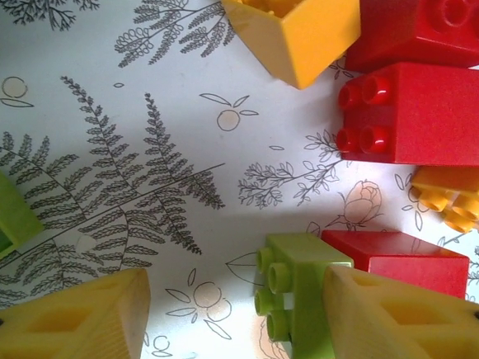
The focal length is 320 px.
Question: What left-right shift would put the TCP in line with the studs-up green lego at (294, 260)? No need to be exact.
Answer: 2 cm right.

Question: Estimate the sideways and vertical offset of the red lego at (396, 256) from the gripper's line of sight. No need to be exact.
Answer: 5 cm right, then 0 cm up.

